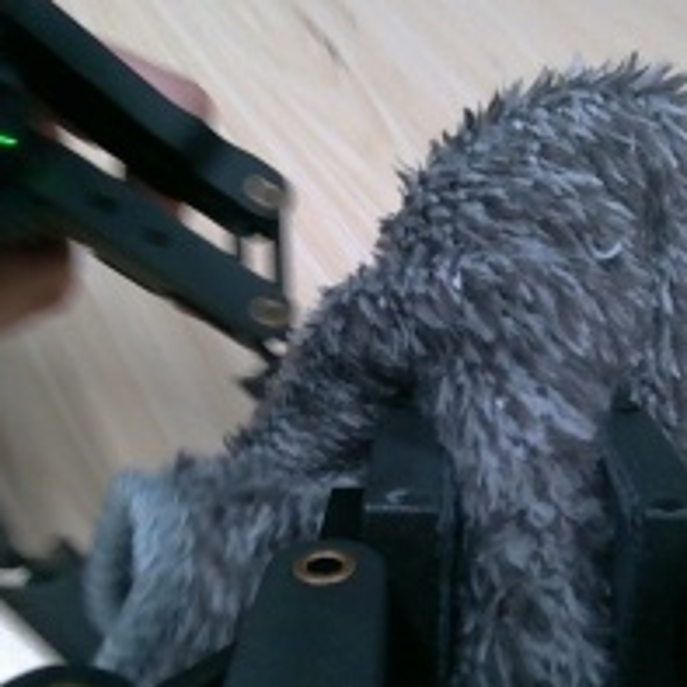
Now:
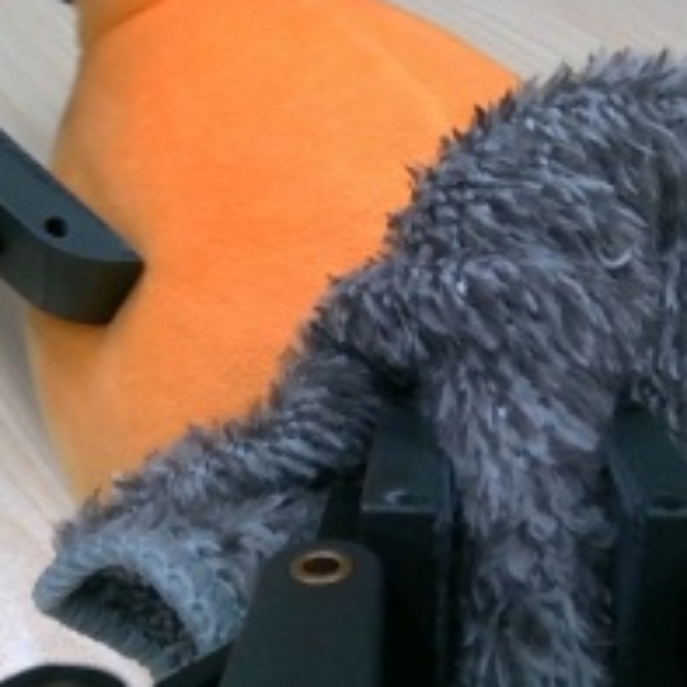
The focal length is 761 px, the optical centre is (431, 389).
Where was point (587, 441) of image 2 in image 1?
moved
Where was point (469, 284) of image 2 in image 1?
moved
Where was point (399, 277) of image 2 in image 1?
moved
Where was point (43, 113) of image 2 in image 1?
hidden
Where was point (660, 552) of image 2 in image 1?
on the gripper
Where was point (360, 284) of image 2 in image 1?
moved
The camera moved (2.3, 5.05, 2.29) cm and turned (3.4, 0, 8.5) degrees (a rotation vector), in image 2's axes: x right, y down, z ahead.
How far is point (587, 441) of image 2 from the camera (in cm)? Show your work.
Same point in image 1: it moved, so can't triangulate
Estimated depth: about 8.2 cm
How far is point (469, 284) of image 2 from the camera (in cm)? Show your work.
Same point in image 1: it moved, so can't triangulate
Estimated depth: about 8.1 cm
